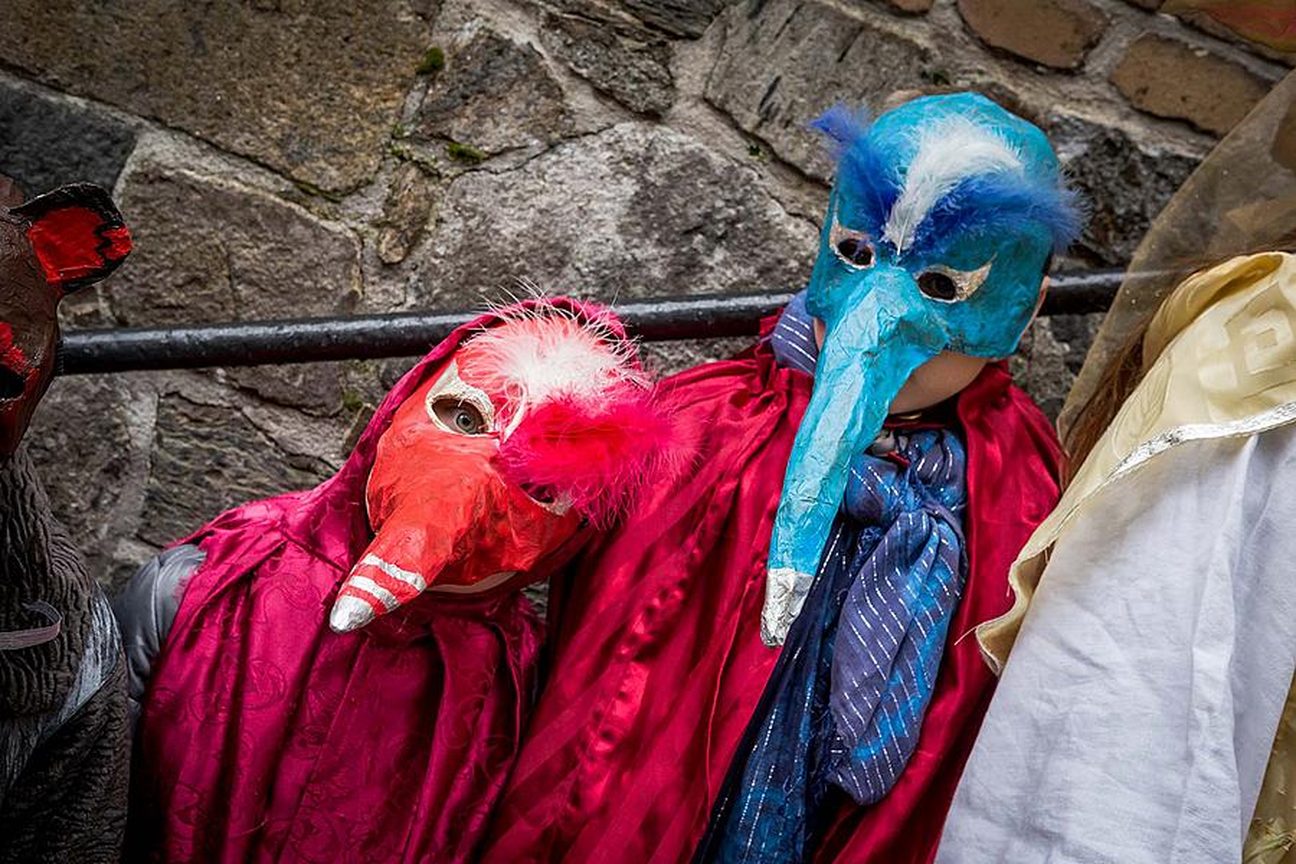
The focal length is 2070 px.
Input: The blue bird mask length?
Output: about 1.4 feet
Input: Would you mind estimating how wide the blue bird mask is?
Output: about 0.5 feet
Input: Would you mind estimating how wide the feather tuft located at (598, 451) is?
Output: about 0.3 feet
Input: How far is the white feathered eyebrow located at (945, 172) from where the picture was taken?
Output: about 5.0 feet
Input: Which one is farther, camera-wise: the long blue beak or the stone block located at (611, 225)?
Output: the stone block
